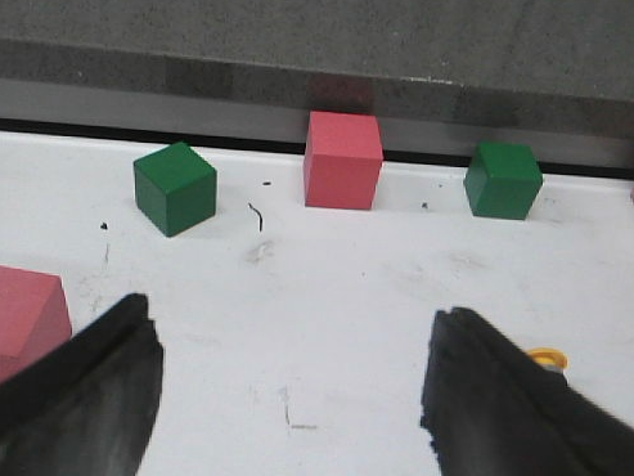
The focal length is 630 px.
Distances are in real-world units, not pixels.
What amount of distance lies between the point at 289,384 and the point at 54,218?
0.237 meters

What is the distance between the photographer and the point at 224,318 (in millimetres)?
462

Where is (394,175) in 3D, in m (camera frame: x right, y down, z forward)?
(0.074, -0.060, 0.602)

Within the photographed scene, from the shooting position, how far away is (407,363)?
45.6 centimetres

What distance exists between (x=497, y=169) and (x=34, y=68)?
0.407 m

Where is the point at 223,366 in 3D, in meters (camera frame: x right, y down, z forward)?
(-0.064, 0.087, 0.434)

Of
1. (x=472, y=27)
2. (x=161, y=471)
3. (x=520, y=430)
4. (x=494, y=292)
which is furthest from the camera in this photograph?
(x=472, y=27)

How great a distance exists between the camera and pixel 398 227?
55.2 centimetres

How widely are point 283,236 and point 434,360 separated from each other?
0.414m

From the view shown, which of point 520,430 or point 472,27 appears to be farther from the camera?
point 472,27

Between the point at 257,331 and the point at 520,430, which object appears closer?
the point at 520,430

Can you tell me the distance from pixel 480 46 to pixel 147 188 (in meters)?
0.343

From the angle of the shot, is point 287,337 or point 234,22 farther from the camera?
point 234,22

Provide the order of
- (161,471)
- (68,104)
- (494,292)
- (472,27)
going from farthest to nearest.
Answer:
(472,27) > (68,104) > (494,292) > (161,471)

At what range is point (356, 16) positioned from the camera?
2.025 ft

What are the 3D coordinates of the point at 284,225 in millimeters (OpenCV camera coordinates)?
(-27, -10, 535)

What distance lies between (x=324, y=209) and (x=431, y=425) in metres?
0.444

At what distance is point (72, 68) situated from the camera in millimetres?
533

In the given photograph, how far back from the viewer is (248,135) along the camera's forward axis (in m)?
0.595

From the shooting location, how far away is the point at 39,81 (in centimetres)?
54.3

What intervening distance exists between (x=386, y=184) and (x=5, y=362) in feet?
1.160

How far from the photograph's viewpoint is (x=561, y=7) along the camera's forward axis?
0.691 m

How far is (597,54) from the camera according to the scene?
0.622m
